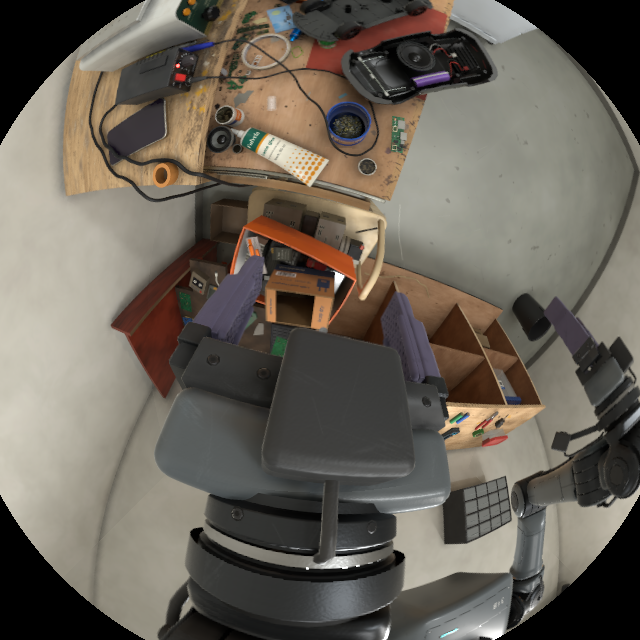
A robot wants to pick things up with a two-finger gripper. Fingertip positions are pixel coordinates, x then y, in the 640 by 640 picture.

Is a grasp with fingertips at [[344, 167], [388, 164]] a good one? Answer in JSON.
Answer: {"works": true}

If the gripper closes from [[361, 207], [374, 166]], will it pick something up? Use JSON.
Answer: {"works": false, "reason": "finger_hits_object"}

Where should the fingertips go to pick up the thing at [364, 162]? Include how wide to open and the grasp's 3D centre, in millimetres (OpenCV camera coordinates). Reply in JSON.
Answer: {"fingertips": [[364, 180], [369, 153]], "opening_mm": 47, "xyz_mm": [72, -237, 277]}

